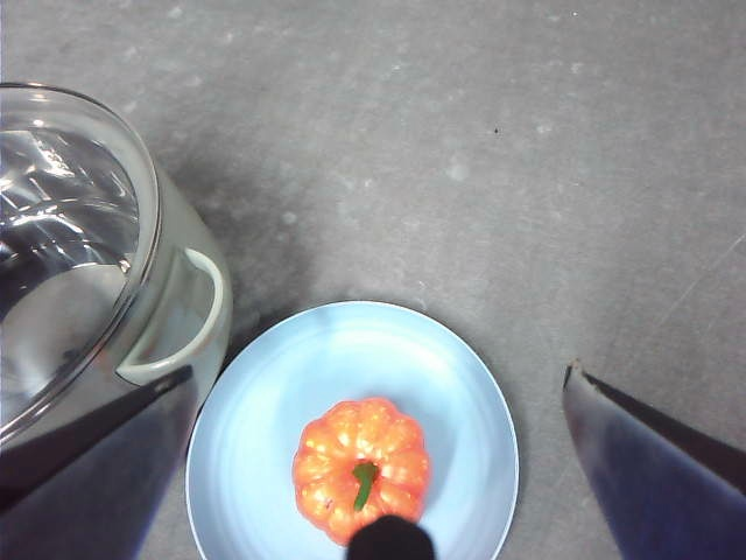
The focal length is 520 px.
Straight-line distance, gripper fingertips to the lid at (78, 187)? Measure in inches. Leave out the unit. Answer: 12.1
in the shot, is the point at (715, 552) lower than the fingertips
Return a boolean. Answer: true
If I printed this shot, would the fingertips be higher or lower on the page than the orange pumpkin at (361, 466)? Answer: higher
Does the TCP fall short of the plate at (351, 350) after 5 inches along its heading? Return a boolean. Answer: true
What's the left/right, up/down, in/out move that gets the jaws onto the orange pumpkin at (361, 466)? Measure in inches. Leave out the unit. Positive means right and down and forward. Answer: (-0.4, +4.8, +4.3)
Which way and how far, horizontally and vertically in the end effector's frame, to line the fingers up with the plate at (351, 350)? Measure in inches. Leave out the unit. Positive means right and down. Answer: (-0.8, +4.3)
